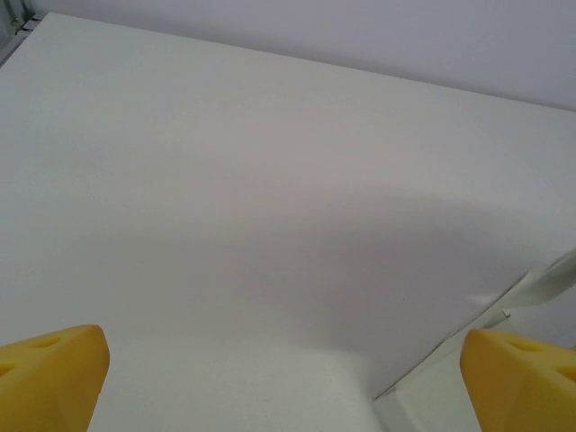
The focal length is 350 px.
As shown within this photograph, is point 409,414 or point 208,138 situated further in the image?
point 208,138

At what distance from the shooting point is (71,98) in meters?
0.403

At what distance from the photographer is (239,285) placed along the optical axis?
32.5 centimetres

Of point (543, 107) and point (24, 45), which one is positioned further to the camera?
point (543, 107)

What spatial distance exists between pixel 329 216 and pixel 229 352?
0.177 metres

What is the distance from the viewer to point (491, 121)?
561 mm

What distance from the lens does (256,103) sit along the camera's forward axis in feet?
1.520

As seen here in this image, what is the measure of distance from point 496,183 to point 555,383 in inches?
19.21

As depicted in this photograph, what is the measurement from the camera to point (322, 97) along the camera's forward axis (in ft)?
1.641

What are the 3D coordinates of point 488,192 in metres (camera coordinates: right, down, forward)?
(0.271, -0.032, 0.467)

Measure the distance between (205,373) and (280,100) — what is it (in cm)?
35.0

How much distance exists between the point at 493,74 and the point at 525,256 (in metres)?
0.364

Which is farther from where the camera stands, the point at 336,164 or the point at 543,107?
the point at 543,107

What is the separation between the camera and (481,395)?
86 millimetres

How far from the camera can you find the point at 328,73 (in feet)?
1.761

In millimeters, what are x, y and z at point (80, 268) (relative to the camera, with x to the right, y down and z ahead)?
(-177, 46, 303)

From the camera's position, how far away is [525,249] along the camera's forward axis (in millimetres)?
425
